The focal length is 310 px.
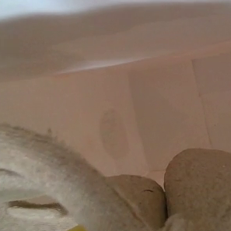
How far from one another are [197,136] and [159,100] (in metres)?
0.053

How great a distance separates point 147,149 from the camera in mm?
321

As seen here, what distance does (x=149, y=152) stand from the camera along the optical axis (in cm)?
32.0

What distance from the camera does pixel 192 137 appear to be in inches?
11.72

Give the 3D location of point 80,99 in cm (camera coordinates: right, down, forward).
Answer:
(-3.6, -1.8, 33.7)

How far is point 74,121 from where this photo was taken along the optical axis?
340 millimetres

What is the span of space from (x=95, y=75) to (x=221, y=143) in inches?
5.85

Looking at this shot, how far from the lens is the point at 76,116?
0.339 meters

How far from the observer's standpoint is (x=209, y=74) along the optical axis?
280 millimetres

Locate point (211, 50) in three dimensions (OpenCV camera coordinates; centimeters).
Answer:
(9.0, -6.1, 27.6)

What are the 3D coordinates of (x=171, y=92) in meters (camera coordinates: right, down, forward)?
(0.056, -0.023, 0.300)

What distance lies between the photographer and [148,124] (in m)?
0.316

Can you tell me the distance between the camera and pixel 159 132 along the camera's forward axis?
312 mm

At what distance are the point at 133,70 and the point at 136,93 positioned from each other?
0.024m

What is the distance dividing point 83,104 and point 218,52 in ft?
0.498

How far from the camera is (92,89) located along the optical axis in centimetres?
33.3
